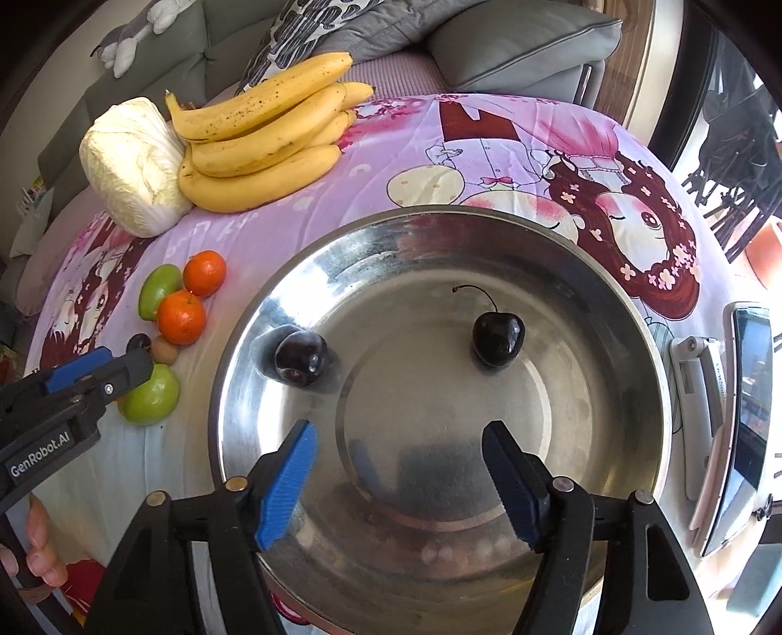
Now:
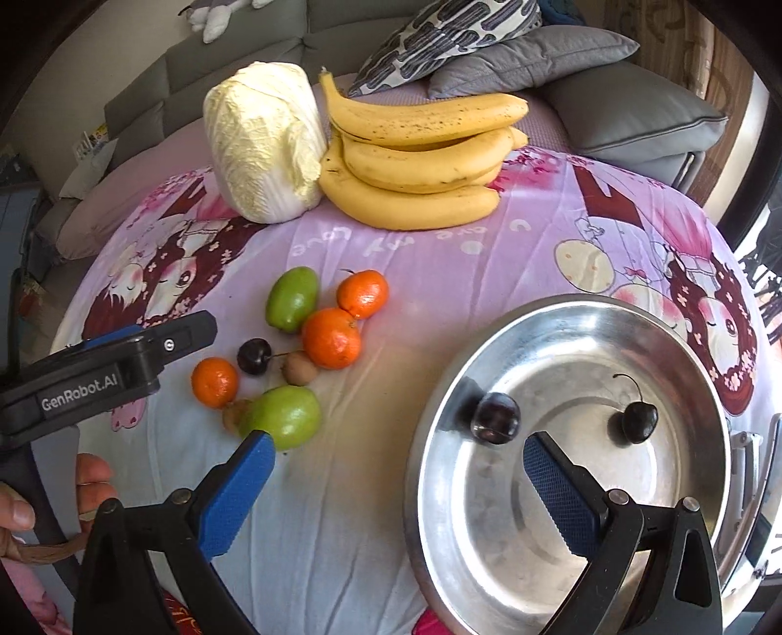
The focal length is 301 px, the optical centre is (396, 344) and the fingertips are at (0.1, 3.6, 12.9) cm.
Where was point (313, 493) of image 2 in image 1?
[177, 457]
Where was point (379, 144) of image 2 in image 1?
[216, 140]
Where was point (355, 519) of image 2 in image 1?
[203, 475]
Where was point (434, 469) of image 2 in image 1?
[238, 417]
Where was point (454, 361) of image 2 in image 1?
[250, 308]
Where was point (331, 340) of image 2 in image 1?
[174, 318]
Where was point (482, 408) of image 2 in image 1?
[280, 349]
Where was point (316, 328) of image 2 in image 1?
[162, 311]
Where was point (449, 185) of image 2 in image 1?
[279, 154]
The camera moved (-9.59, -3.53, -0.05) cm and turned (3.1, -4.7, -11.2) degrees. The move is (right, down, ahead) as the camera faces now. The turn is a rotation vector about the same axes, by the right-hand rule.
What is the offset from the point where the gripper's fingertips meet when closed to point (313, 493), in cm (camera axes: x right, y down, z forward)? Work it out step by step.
In image 1: (177, 457)
Lens distortion: too large to triangulate
Estimated depth ≈ 16.1 cm
Right of the camera ≈ -5.1 cm
Down from the camera ≈ 9.0 cm
Offset = (right, down, depth) - fingertips = (-5.1, 9.0, 16.1) - (0.1, 3.6, 12.9) = (-5.2, 5.4, 3.2) cm
Would the fingertips close on that exact spot? no
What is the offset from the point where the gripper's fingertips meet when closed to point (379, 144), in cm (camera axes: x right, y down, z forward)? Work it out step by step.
In image 1: (216, 140)
Lens distortion: too large to triangulate
Estimated depth ≈ 21.3 cm
Right of the camera ≈ -1.5 cm
Down from the camera ≈ -17.0 cm
Offset = (right, down, depth) - fingertips = (-1.5, -17.0, 21.3) - (0.1, 3.6, 12.9) = (-1.6, -20.6, 8.4) cm
Would the fingertips close on that exact spot? no
